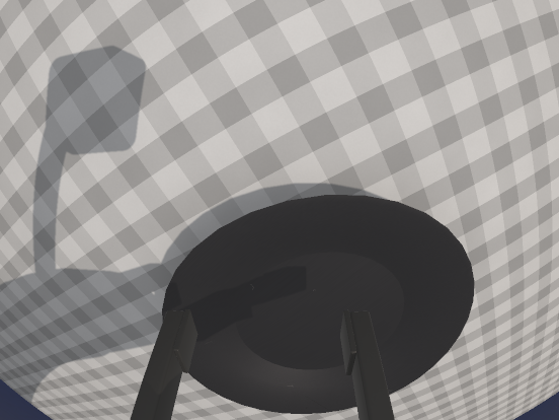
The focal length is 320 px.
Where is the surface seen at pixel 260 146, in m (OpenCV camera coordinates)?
(-0.008, -0.027, 0.136)

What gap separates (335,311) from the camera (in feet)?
0.577

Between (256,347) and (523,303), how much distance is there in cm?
19.9

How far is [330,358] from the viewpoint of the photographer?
197mm

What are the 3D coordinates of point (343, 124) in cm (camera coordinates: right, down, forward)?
(2.7, -3.6, 13.2)

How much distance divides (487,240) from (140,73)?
0.200 metres

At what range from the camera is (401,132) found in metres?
0.133

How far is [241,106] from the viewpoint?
12.8 cm

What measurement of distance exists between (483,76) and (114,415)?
40.1 cm

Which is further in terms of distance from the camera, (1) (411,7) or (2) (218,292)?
(2) (218,292)

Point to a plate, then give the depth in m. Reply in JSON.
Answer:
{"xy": [302, 289], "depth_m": 0.167}

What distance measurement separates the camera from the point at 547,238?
6.43 inches

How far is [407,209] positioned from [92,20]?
15.9cm

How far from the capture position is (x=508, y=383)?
25.2cm

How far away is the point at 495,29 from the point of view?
0.357 feet

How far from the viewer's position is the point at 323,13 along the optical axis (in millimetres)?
110
